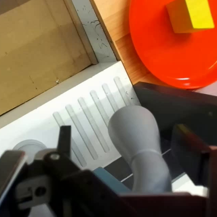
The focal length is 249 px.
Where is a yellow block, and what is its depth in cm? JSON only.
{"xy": [191, 14], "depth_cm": 27.4}
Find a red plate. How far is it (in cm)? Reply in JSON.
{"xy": [191, 63], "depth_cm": 33.1}
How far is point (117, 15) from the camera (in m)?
0.309
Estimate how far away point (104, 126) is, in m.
0.333
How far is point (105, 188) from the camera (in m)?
0.091
